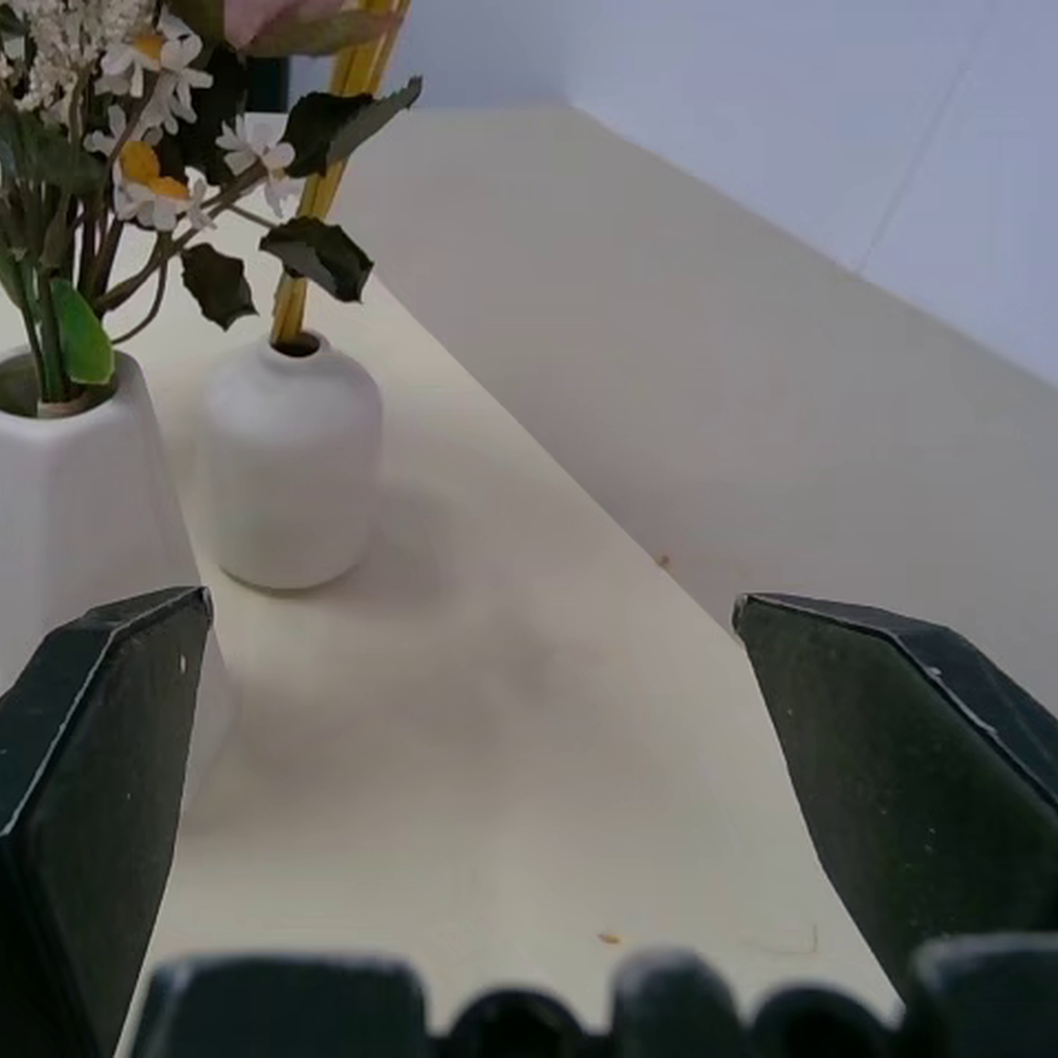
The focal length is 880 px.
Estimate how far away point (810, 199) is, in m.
0.669
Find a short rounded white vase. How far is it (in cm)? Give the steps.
Position in the image: (292, 430)
Edges: (203, 462), (378, 462)
Span in pixels = 378 - 203 = 175 px
Physical span ~ 6.7 cm
Depth = focal length * physical span / span in pixels = 880 * 6.7 / 175 = 33.7 cm
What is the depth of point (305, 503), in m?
0.324
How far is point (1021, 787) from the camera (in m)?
0.061
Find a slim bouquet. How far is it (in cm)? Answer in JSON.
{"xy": [71, 122], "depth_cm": 15.9}
